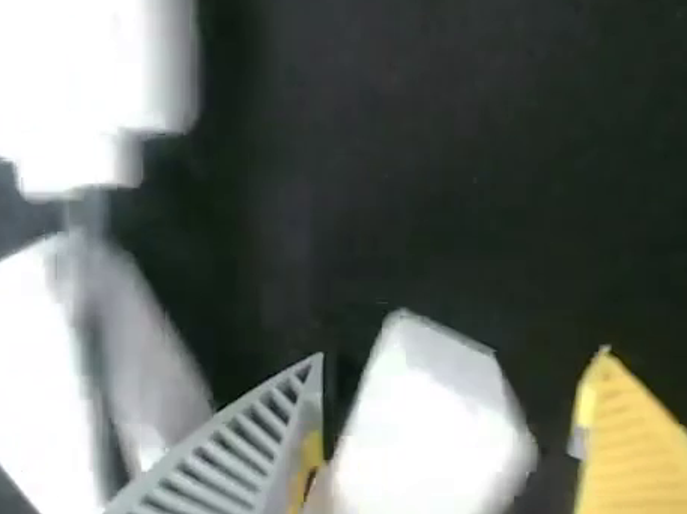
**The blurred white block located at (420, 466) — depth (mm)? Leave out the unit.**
96

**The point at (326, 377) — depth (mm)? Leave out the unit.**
117

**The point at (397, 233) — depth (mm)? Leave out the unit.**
110

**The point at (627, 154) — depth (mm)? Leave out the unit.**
104

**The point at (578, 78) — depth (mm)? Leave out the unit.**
102

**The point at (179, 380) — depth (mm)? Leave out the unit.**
111

